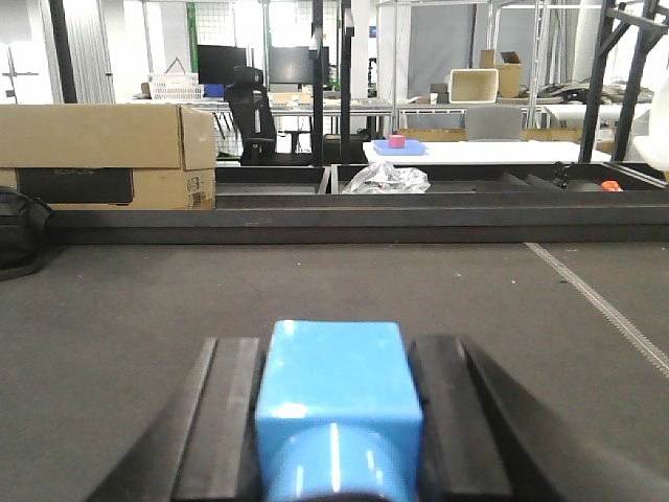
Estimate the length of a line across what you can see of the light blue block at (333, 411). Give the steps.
Real size ≈ 2.7 cm
Edge pixels: (255, 411), (421, 411)
Size in the image = 421 − 255 = 166 px
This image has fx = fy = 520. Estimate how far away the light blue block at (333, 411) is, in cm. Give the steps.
Distance = focal length × real size / size in the image = 520 × 2.7 / 166 = 8.5 cm
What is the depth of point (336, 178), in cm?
180.6
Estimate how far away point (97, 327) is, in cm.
75.1
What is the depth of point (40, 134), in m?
1.040
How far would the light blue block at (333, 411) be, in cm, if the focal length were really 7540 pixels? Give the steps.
Distance = focal length × real size / size in the image = 7540 × 2.7 / 166 = 122.6 cm
